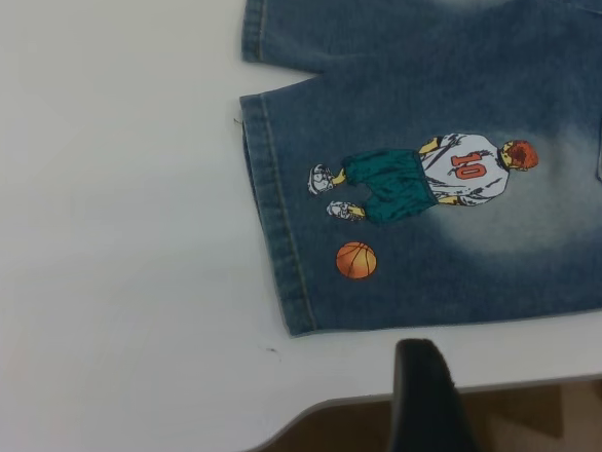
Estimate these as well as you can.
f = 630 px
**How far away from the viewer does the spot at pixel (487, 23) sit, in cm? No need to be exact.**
50 cm

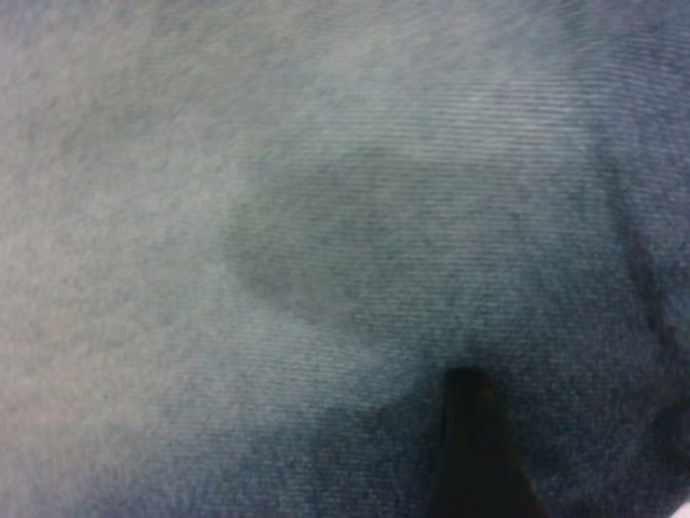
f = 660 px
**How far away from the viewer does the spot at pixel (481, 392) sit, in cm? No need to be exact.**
11 cm

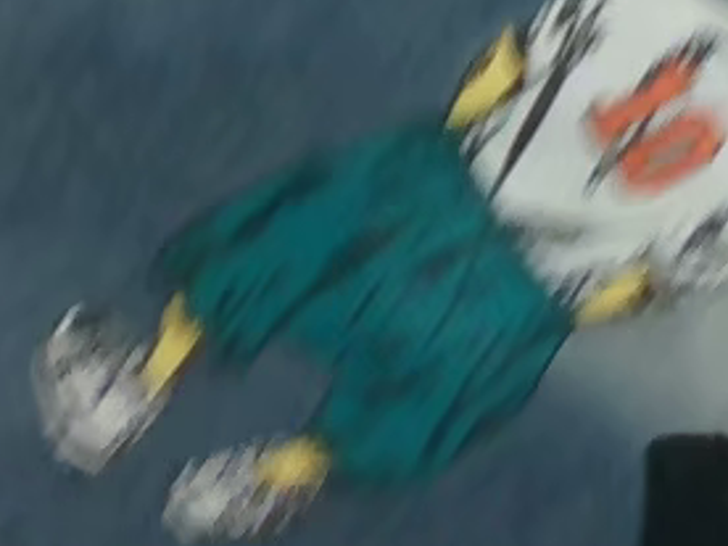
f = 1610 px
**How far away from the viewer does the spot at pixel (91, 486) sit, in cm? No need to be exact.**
27 cm

